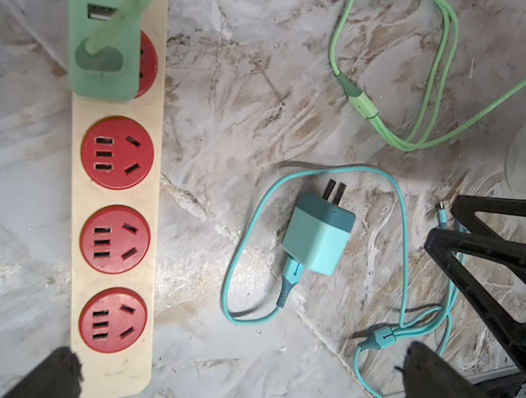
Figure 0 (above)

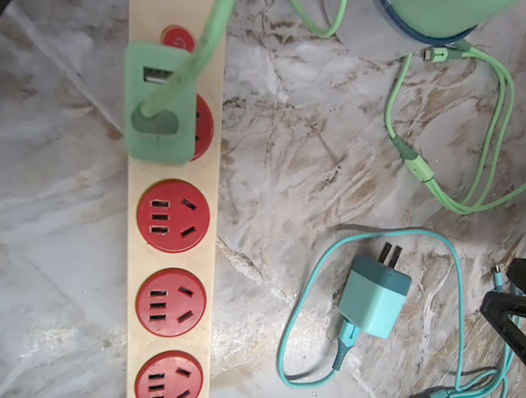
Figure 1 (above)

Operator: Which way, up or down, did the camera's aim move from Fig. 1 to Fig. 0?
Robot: down
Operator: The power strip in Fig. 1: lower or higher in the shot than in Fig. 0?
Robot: lower
